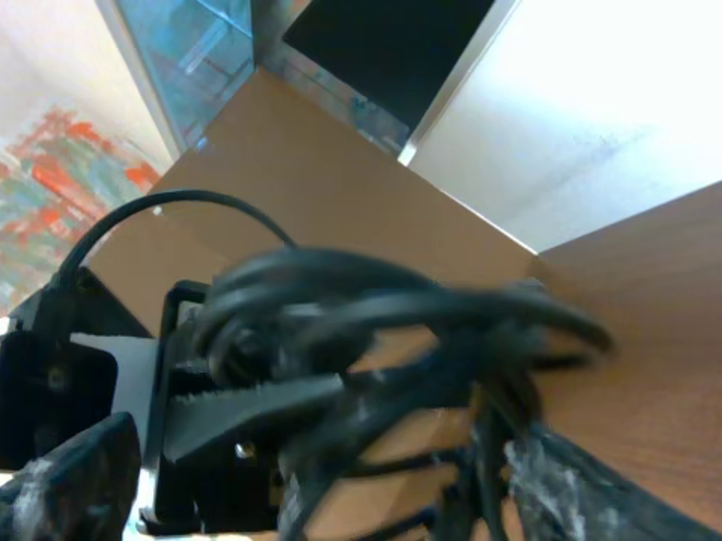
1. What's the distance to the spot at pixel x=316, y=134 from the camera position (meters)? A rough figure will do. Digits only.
1.13
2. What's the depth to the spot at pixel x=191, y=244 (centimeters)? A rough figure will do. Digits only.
102
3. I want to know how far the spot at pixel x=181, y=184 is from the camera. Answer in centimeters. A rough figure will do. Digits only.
105
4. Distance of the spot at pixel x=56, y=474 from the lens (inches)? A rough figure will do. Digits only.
3
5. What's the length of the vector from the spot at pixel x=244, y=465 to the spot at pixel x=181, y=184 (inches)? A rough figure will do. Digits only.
38
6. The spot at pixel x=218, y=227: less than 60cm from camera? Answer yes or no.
no
